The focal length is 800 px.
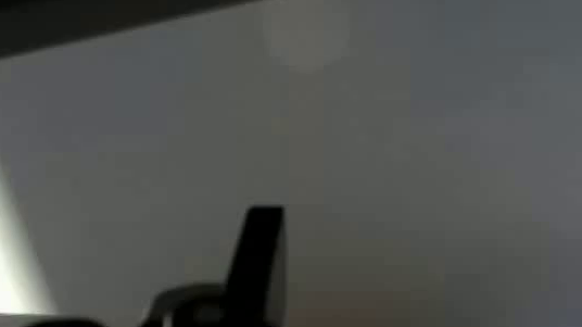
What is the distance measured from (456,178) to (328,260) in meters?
0.074

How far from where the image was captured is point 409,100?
0.362 meters

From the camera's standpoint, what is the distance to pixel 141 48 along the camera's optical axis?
33.3cm

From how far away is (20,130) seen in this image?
13.39 inches

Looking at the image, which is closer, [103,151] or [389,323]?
[103,151]

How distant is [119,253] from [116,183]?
0.118 ft

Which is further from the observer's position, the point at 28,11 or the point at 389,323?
the point at 389,323

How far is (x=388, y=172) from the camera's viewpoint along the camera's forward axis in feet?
1.232

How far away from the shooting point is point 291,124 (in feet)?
1.175

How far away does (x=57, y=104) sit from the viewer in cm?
33.8

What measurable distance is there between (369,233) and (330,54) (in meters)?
0.094

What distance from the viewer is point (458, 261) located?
15.89 inches

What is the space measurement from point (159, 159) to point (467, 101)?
143 millimetres

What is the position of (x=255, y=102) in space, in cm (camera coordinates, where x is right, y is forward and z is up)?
(-1.5, 35.1, 2.7)

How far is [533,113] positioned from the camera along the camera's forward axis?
37.5 cm

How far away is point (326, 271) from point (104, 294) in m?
0.105

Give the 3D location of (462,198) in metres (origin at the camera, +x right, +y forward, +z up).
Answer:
(0.085, 0.388, -0.017)

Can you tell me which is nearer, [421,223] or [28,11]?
[28,11]

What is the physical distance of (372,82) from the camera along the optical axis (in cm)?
35.5

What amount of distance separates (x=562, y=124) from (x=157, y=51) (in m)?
0.195

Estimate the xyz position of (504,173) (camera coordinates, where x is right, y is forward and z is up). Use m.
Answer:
(0.105, 0.386, -0.005)
